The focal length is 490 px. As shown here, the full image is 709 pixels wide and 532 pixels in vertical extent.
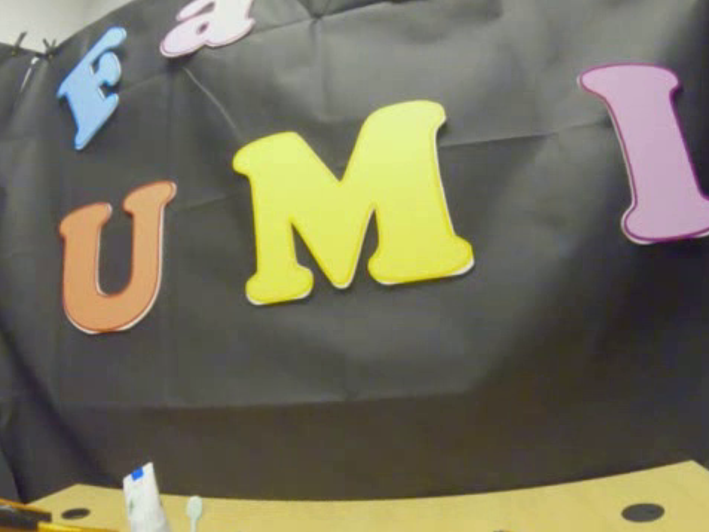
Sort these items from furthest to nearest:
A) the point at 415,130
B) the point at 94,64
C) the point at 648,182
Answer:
the point at 94,64 → the point at 415,130 → the point at 648,182

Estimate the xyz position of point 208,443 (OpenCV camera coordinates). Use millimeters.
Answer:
(-223, 295, 646)

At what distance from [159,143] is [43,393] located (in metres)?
0.594

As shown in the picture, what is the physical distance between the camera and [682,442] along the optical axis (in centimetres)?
48.2

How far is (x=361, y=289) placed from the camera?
0.646m

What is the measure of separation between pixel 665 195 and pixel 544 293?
228mm

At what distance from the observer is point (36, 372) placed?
76.8 centimetres

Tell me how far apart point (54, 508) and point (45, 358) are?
334 millimetres

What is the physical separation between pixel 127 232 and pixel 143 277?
0.117 meters

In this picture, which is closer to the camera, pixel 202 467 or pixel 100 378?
pixel 202 467

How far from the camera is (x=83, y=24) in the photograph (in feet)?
4.012

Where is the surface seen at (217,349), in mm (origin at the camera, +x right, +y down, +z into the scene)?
(-203, 136, 675)

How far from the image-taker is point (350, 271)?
2.161 feet

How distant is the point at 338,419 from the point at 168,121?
0.711 meters

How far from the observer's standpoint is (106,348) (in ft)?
2.415

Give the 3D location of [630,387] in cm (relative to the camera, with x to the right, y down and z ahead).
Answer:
(35.2, 16.4, 51.4)

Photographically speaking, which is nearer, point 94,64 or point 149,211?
point 149,211

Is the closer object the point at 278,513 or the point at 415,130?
the point at 278,513

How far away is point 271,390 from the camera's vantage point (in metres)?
0.636

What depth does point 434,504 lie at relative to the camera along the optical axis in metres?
0.537

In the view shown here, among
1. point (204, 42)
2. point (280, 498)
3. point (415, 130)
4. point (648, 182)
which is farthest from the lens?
point (204, 42)

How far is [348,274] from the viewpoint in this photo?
25.88 inches

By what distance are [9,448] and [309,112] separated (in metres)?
0.994
